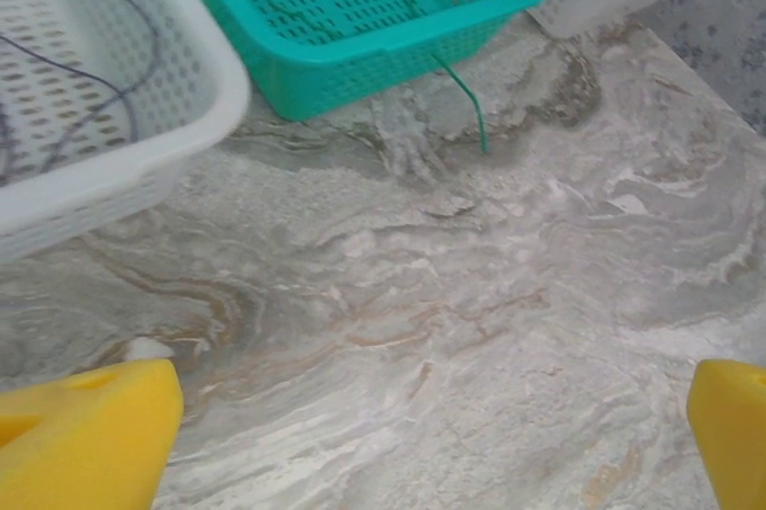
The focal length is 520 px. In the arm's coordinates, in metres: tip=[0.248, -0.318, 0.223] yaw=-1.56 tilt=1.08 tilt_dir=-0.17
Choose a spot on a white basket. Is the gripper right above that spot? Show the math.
White basket: pixel (71, 19)
Going straight down, the gripper lands at: (304, 489)
Gap right in the image ≈ -0.194 m
Gap up in the image ≈ 0.270 m
Image right, in the arm's axes = (cos(yaw), sin(yaw)) = (cos(-1.56), sin(-1.56)) = (0.011, -1.000)
Image up, in the arm's axes = (-sin(yaw), cos(yaw)) = (1.000, 0.011)
Move = gap right × image right + gap up × image up = -0.194 × (0.011, -1.000) + 0.270 × (1.000, 0.011) = (0.268, 0.197) m
New position = tip + move = (0.248, -0.318) + (0.268, 0.197) = (0.516, -0.121) m
Length of the move = √(0.268² + 0.197²) = 0.333 m
Lined up (within 0.02 m)? 0.333 ≥ 0.02, so no
